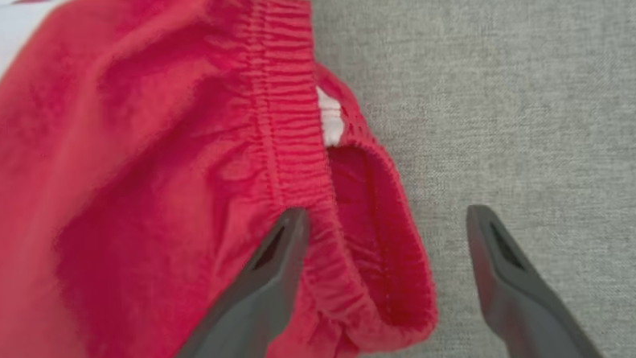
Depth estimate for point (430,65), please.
0.14 meters.
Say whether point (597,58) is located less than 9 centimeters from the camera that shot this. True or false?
False.
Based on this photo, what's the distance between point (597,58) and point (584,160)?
0.04 meters.
